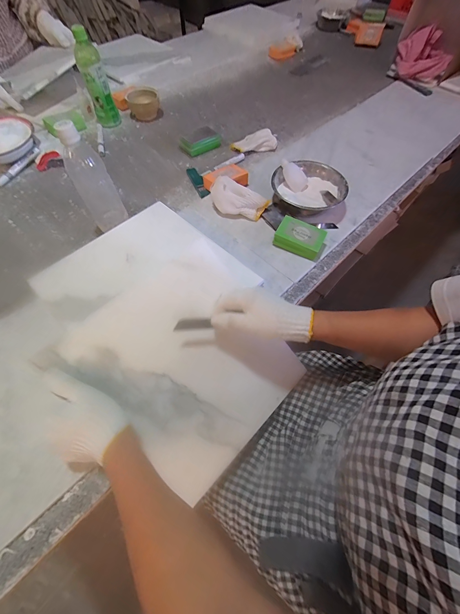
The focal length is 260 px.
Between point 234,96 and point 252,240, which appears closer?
point 252,240

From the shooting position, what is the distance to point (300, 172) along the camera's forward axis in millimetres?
605

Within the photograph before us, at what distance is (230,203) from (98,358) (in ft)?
1.322

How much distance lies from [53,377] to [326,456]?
0.363 m

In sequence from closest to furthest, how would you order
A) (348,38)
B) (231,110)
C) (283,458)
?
(283,458) → (231,110) → (348,38)

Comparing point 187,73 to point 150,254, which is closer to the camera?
point 150,254

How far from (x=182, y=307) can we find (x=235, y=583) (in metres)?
0.312

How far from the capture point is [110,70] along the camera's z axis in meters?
0.886

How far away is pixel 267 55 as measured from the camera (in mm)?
1034

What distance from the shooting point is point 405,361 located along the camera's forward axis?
0.789 ft

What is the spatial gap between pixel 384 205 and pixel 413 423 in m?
0.597

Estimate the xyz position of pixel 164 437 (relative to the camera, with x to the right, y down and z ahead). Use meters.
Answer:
(-0.093, 0.185, 0.378)

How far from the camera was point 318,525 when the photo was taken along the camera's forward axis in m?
0.314

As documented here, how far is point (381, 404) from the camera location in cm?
22.6

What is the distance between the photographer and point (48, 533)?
0.323 metres

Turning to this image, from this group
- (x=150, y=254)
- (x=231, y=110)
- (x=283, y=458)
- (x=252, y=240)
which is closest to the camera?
(x=283, y=458)

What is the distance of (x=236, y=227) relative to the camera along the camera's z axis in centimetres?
57.5

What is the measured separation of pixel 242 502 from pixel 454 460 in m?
0.330

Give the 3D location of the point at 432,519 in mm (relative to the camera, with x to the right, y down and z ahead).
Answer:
(117, 123, 153)

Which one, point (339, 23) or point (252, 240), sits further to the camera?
point (339, 23)

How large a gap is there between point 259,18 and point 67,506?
175.8cm

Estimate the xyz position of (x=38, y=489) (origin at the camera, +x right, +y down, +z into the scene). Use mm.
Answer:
(-247, 236, 342)

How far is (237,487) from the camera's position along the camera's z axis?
42.0 centimetres
